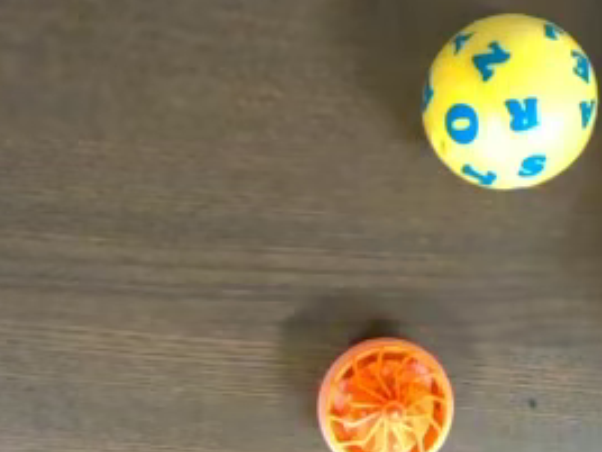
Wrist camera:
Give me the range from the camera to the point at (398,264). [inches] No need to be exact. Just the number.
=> 12
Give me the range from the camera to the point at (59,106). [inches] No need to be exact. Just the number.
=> 12
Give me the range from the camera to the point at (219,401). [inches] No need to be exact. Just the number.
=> 12
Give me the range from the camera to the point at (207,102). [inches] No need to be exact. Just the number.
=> 12
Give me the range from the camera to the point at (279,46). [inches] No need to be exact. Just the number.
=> 12
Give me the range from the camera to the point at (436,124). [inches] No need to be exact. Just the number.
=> 11
